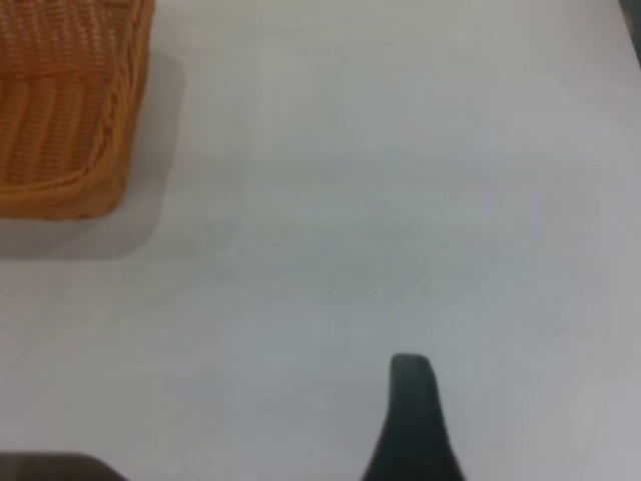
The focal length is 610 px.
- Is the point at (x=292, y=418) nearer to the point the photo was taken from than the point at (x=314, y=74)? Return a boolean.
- True
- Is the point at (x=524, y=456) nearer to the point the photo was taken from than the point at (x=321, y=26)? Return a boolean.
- True
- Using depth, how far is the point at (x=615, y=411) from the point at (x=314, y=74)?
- I'd say 0.339m.
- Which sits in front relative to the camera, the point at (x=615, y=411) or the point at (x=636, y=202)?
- The point at (x=615, y=411), it seems.
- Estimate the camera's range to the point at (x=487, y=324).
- Around 0.424m.
